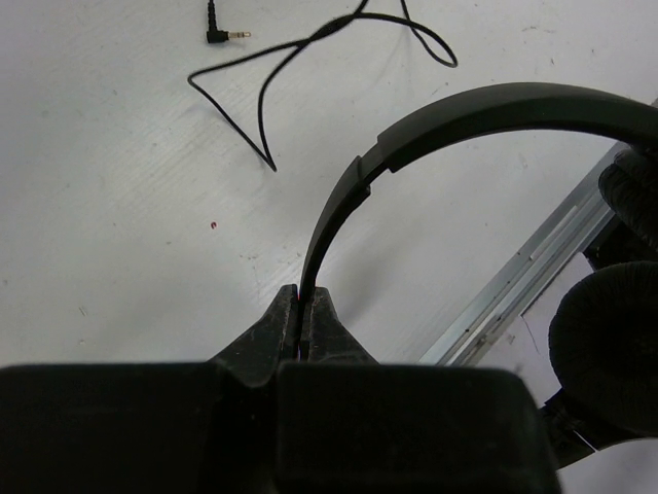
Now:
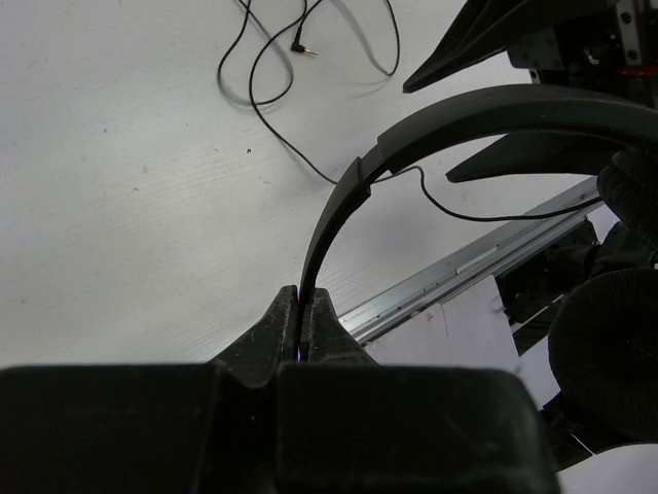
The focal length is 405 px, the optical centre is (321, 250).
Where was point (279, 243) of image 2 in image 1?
hidden
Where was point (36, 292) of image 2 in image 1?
out of view
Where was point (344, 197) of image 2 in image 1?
on the gripper
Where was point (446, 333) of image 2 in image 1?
[536, 349]
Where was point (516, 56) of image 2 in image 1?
out of view
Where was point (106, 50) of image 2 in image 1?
out of view
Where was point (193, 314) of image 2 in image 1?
hidden
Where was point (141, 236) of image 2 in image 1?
hidden
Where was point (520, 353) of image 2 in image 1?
hidden
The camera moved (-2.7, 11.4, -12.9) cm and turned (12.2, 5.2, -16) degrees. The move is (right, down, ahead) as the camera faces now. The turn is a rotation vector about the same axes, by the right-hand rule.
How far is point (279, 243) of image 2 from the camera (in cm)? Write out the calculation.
Match in image 1: hidden, so can't triangulate
Depth ≈ 40.4 cm
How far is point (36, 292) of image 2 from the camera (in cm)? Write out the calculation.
Match in image 1: out of view, so can't triangulate
Depth ≈ 32.0 cm
